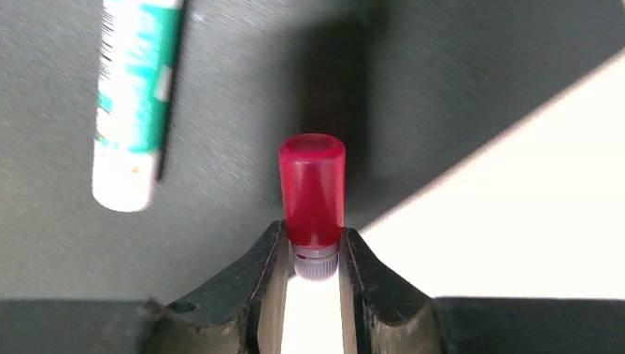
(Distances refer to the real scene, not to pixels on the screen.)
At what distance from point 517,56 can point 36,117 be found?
0.552 feet

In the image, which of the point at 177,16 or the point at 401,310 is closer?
the point at 401,310

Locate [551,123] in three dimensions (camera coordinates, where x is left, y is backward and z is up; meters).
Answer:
(-0.091, -0.151, 0.020)

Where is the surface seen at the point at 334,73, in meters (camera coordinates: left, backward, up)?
(-0.008, -0.139, 0.035)

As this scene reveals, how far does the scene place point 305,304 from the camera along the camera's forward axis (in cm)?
18.8

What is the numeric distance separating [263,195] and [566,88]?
4.68 inches

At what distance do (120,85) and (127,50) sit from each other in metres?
0.011

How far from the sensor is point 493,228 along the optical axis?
17.1cm

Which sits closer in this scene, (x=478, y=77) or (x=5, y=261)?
(x=478, y=77)

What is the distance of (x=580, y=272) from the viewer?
183mm

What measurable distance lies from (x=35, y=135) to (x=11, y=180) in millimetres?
23

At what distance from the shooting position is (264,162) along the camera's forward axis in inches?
6.05

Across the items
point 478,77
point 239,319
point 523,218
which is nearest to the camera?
point 239,319

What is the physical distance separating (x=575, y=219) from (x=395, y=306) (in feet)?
0.450

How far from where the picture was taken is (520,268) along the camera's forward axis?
0.181 meters

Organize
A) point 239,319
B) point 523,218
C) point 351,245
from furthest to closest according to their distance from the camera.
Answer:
1. point 523,218
2. point 351,245
3. point 239,319

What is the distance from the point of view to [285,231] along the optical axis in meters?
0.139

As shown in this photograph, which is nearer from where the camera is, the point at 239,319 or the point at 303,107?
the point at 239,319

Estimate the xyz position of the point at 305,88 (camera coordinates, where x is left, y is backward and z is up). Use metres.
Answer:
(0.002, -0.141, 0.031)

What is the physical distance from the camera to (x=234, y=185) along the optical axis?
0.518 feet

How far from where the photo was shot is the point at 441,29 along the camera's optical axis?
13.3 cm

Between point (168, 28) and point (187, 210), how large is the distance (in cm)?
7.2

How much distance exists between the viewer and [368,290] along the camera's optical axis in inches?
3.32
